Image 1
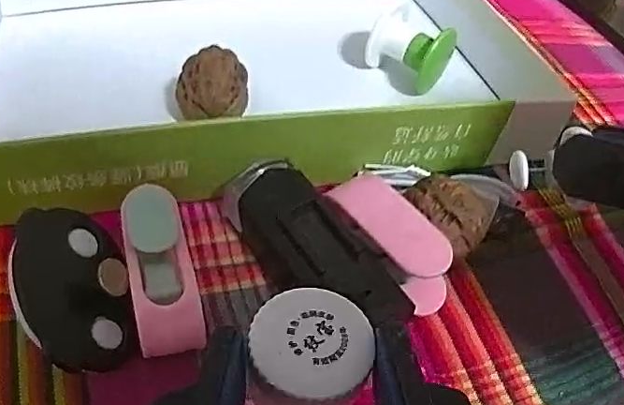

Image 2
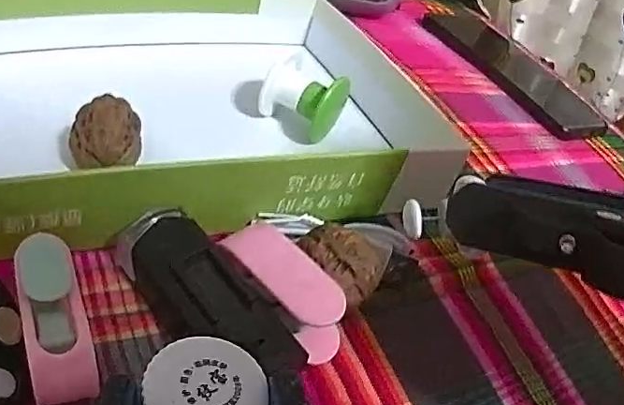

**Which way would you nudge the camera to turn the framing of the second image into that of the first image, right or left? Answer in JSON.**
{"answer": "left"}

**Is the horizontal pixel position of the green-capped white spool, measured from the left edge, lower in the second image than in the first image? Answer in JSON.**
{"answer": "yes"}

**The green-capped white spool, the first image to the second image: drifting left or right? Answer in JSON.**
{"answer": "left"}

